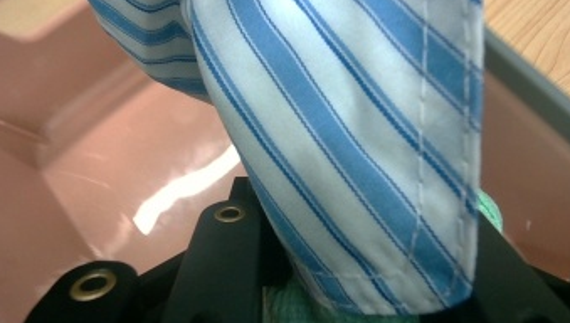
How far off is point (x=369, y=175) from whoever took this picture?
5.8 centimeters

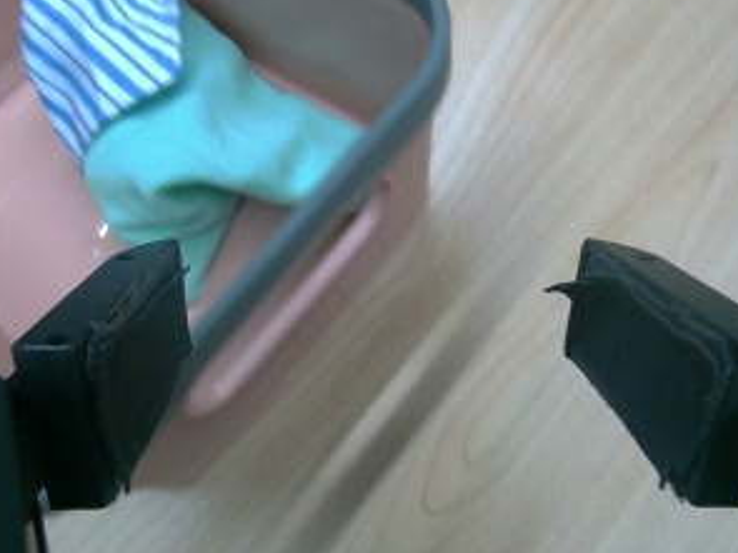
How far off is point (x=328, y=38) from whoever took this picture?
21.5 centimeters

